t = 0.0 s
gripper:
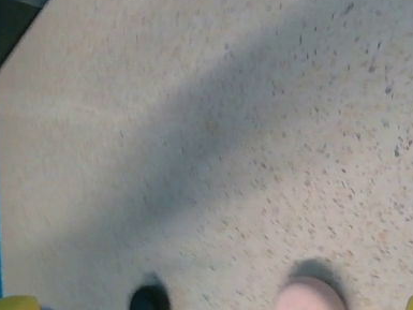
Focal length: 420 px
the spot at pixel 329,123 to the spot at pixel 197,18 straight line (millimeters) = 168
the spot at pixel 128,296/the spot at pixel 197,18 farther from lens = spot at pixel 128,296
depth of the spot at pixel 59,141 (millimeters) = 578
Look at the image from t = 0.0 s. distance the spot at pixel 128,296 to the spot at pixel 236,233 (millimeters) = 171
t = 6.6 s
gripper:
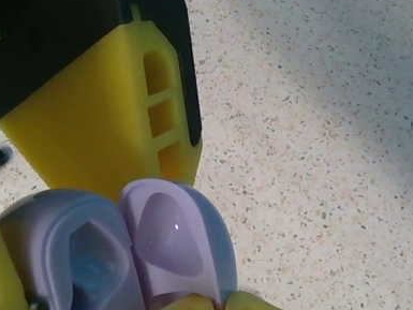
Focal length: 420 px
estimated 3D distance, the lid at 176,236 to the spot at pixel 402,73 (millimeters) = 296
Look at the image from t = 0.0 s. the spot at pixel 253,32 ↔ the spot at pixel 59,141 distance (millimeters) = 356
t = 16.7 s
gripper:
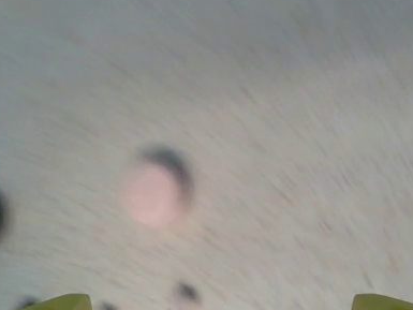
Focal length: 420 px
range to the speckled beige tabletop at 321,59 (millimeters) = 279
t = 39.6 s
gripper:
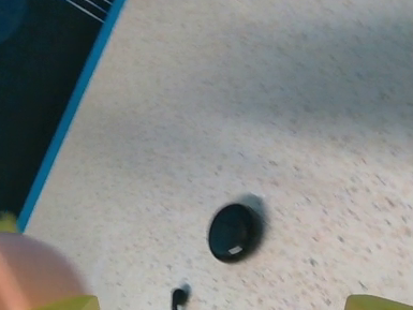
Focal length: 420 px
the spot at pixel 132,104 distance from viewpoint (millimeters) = 568
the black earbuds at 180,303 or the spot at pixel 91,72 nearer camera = black earbuds at 180,303
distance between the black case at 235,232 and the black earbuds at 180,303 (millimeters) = 93
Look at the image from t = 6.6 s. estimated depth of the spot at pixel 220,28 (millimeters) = 351
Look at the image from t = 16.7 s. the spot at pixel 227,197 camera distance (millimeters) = 295
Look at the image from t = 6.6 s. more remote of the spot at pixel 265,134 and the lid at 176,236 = spot at pixel 265,134
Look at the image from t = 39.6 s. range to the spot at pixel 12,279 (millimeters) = 93
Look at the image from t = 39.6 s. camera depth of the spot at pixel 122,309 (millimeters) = 426
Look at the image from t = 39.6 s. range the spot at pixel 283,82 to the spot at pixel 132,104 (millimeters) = 257
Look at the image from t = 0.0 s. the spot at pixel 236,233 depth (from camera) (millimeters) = 325
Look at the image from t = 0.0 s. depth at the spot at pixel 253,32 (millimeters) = 323
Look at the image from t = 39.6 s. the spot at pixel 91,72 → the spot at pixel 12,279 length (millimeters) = 691
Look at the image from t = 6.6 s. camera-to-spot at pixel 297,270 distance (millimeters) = 289
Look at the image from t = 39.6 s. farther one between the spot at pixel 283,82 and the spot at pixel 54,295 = spot at pixel 283,82
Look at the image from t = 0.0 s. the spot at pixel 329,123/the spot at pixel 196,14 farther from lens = spot at pixel 196,14
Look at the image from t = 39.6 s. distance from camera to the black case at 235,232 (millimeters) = 327
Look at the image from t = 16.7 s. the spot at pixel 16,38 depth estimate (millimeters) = 393
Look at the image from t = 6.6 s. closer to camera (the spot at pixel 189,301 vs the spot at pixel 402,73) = spot at pixel 189,301
